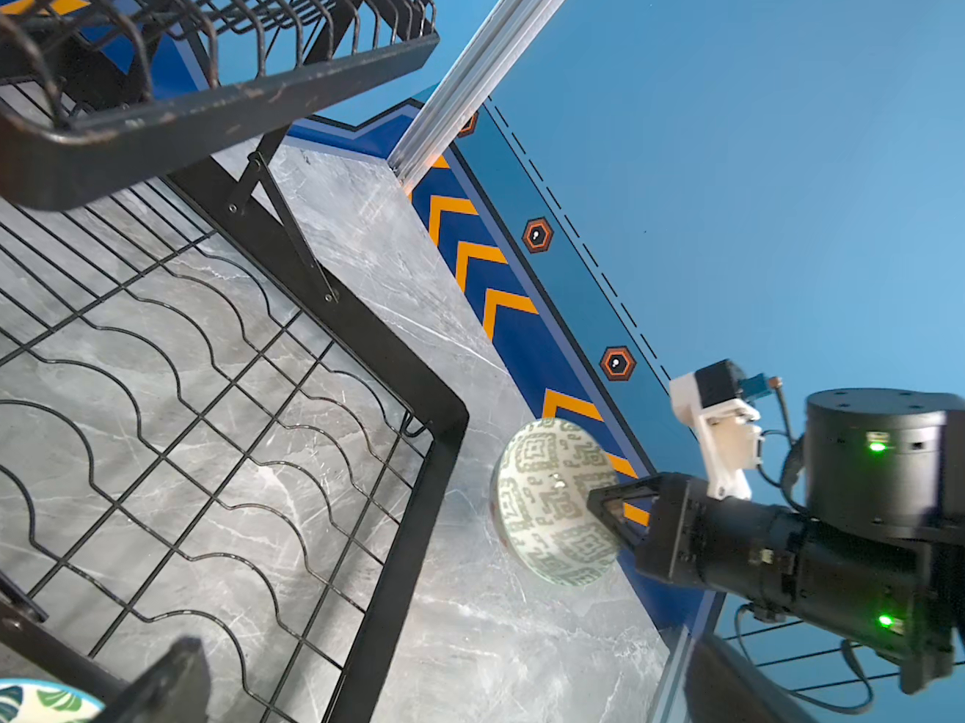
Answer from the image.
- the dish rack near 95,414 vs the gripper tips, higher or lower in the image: higher
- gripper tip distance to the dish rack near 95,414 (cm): 29.4
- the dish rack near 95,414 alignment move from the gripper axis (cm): left 21.4 and down 6.0
